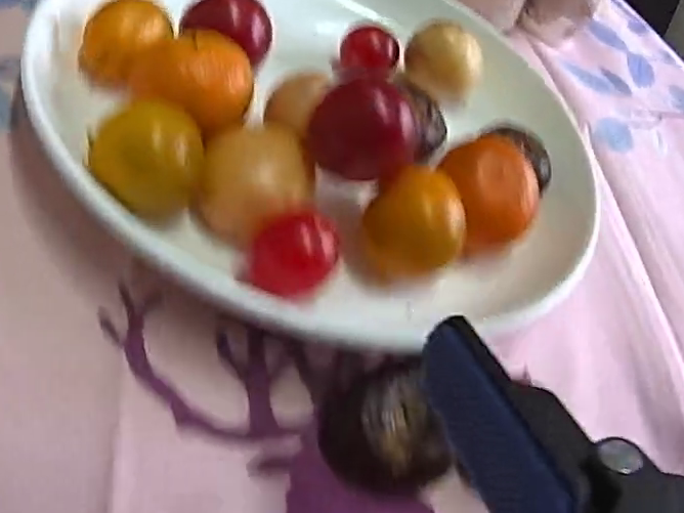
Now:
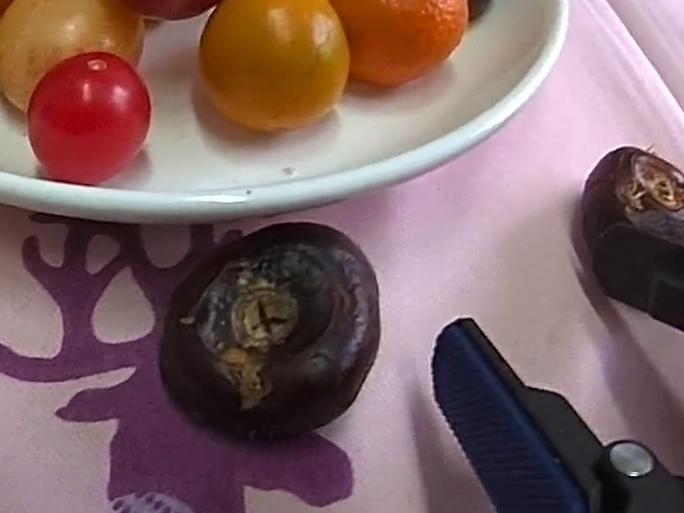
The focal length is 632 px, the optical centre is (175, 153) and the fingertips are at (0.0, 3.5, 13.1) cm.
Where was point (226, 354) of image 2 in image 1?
[385, 442]
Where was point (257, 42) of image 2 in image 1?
[415, 219]
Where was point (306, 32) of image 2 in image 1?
[444, 217]
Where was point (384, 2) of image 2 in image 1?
[488, 200]
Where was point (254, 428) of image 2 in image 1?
[381, 486]
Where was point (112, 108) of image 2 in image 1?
[322, 254]
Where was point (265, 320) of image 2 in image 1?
[407, 420]
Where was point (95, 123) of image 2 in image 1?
[308, 263]
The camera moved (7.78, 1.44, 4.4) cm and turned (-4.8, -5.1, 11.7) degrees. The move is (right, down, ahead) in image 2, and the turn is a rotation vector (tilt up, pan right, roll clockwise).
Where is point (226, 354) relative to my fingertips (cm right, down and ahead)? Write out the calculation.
Same point in image 1: (385, 442)
Lens distortion: too large to triangulate
Depth by eye ~ 11.5 cm
Right of the camera ~ 1.0 cm
Down from the camera ~ 3.8 cm
Offset = (right, down, depth) - fingertips = (1.0, 3.8, 11.5) - (0.0, 3.5, 13.1) = (1.0, 0.3, -1.6) cm
Is that point where the fingertips would close? yes
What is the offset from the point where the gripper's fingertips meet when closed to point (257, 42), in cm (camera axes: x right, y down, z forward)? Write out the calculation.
Same point in image 1: (415, 219)
Lens distortion: too large to triangulate
Depth by eye ~ 14.3 cm
Right of the camera = (x - centre x) * depth / focal length = (257 - 175) * 14.3 / 632 = 1.9 cm
Down from the camera = (y - centre y) * depth / focal length = (42 - 153) * 14.3 / 632 = -2.5 cm
Offset = (right, down, depth) - fingertips = (1.9, -2.5, 14.3) - (0.0, 3.5, 13.1) = (1.9, -6.0, 1.2) cm
Is that point where the fingertips would close? no
